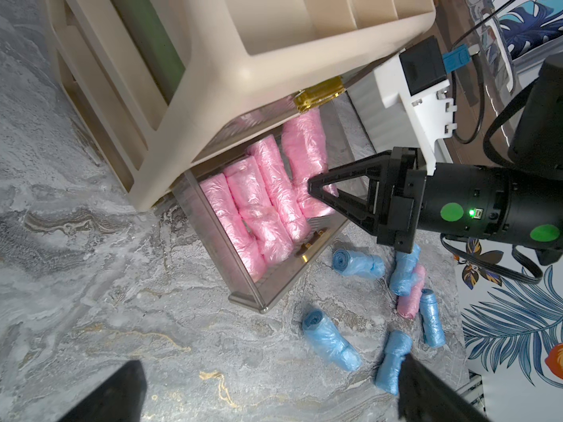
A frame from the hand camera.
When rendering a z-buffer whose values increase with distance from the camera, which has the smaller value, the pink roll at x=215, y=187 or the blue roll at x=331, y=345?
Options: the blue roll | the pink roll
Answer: the pink roll
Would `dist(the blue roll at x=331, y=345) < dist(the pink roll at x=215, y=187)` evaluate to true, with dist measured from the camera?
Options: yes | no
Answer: no
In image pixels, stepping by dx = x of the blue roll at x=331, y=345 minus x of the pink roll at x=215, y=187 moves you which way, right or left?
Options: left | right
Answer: right
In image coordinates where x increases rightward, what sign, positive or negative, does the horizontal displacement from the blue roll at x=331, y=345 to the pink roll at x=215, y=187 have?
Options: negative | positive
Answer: negative
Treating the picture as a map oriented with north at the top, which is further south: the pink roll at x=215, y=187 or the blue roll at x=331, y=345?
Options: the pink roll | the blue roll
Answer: the blue roll
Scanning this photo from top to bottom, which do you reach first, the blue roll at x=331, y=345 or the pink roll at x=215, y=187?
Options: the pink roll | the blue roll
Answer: the pink roll
